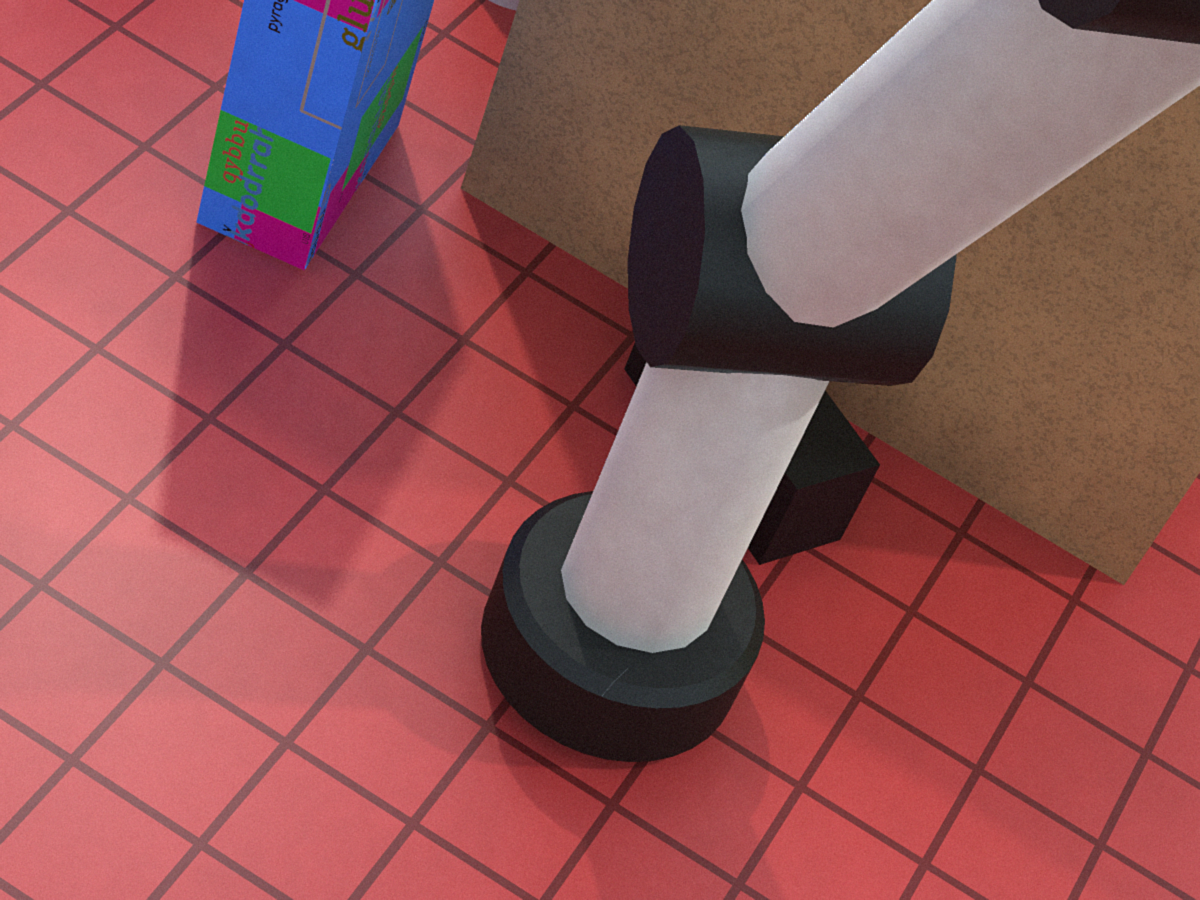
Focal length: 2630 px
| pixel 1110,151 z-depth | 77 cm |
| pixel 424,68 range from camera | 94 cm |
| depth of pixel 127,457 | 78 cm |
| pixel 424,68 → pixel 241,228 length | 12 cm |
| distance from pixel 1026,308 to pixel 1073,290 | 2 cm |
| pixel 241,228 camera distance | 85 cm |
| Euclidean distance pixel 1110,151 to pixel 625,345 | 18 cm |
